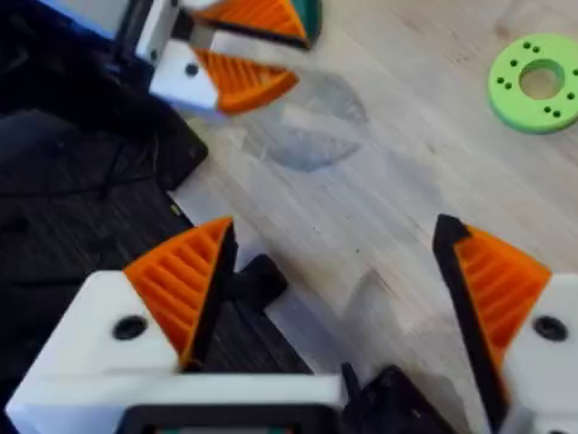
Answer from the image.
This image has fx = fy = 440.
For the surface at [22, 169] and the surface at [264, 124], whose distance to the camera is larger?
The farther one is the surface at [22, 169].
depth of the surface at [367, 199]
Roughly 437 millimeters from the viewpoint.
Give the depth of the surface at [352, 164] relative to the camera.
Roughly 447 millimeters.
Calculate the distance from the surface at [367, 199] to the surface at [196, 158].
~200 millimeters
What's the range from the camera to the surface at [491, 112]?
401 millimeters from the camera.
